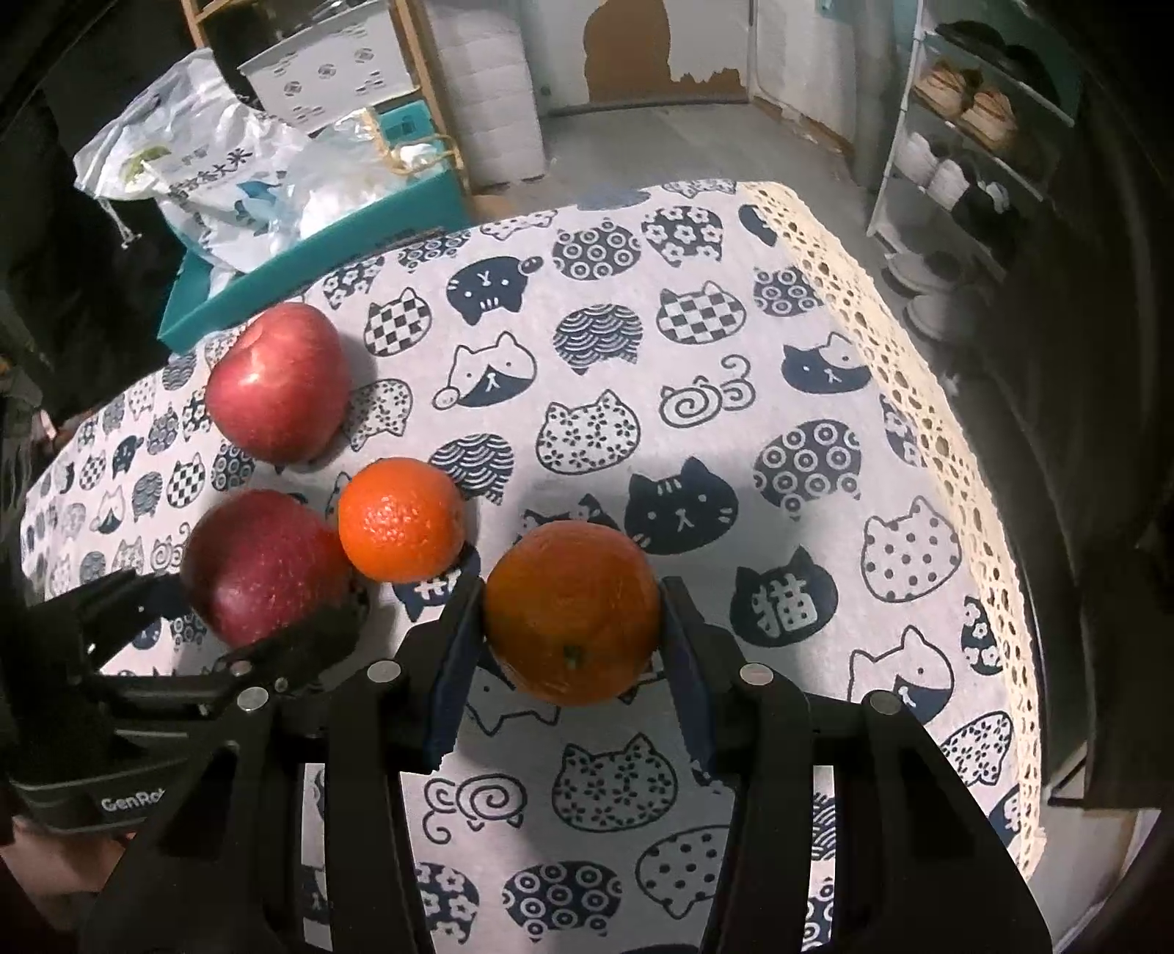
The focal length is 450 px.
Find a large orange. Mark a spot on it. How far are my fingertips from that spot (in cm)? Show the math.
Where the fingertips would meet: at (571, 600), depth: about 12.9 cm
Large orange: at (572, 601), depth: about 9.4 cm
Ahead = object depth - fingertip depth = 9.4 - 12.9 = -3.5 cm
Right of the fingertips: about 0.0 cm
Down from the fingertips: about -1.0 cm
Total distance = sqrt(ahead^2 + right^2 + down^2) = sqrt((-3.5)^2 + 0.0^2 + (-1.0)^2) = 3.6 cm
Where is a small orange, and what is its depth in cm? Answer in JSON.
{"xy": [401, 511], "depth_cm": 13.9}
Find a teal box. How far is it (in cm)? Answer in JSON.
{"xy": [430, 207], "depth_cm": 33.7}
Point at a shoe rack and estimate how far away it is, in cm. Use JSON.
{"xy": [910, 220], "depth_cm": 60.9}
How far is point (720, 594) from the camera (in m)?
0.144
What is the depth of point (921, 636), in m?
0.113
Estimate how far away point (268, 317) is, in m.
0.161
